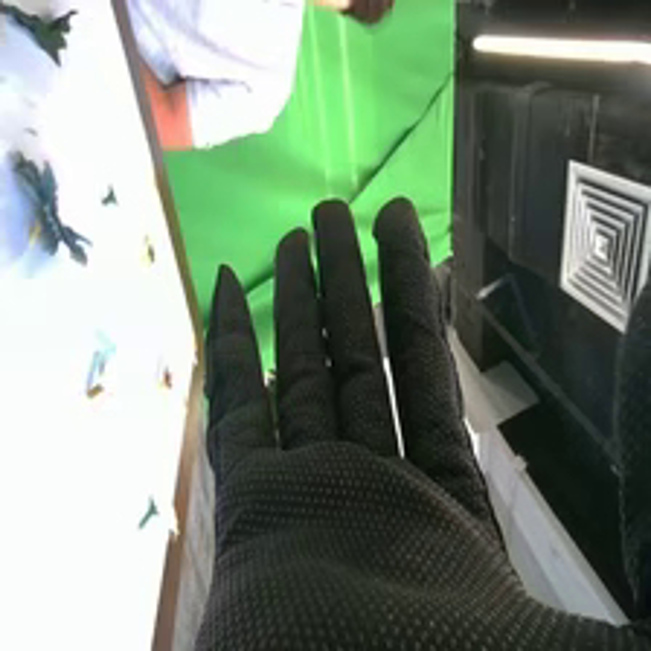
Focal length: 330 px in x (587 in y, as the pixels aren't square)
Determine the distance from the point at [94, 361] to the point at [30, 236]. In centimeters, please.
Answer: ~6.1 centimeters
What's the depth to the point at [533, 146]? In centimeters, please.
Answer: ~222.8 centimeters
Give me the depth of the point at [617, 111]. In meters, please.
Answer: ~1.743 meters
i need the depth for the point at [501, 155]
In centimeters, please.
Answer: ~248.4 centimeters
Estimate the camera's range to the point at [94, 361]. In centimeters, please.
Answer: ~23.3 centimeters
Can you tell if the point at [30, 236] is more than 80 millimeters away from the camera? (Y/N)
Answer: Y
